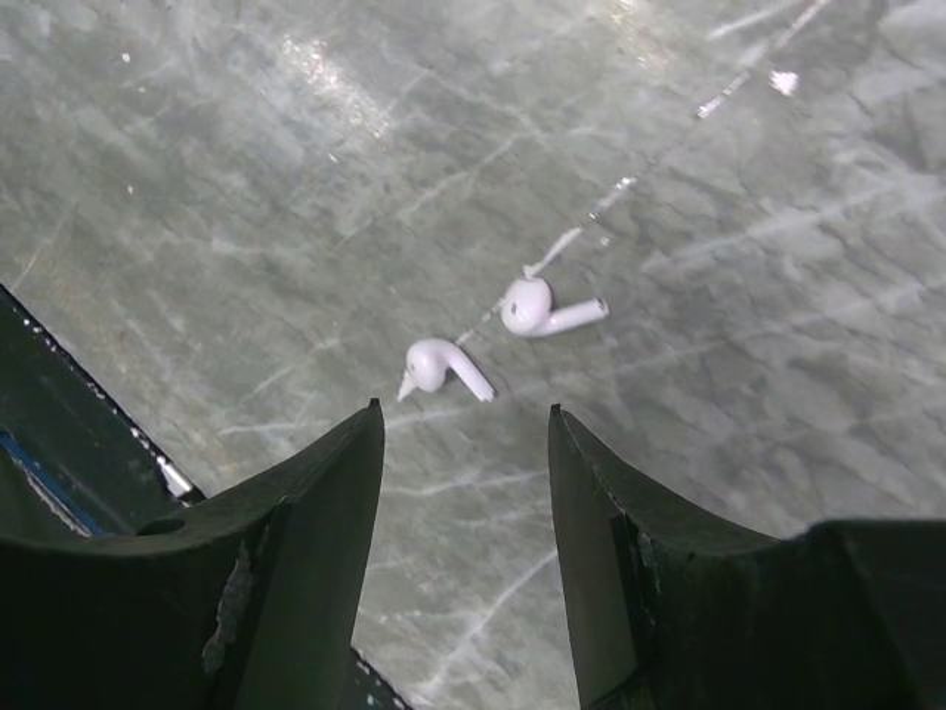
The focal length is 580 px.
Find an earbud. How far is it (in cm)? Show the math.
Position in the image: (529, 317)
Edges: (501, 307), (608, 307)
Size in the image = 608 - 501 = 107 px
True size ≈ 3.3 cm
Depth = focal length × true size / size in the image = 580 × 3.3 / 107 = 17.9 cm
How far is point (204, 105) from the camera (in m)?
0.20
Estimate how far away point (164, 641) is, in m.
0.06
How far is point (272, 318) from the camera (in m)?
0.21
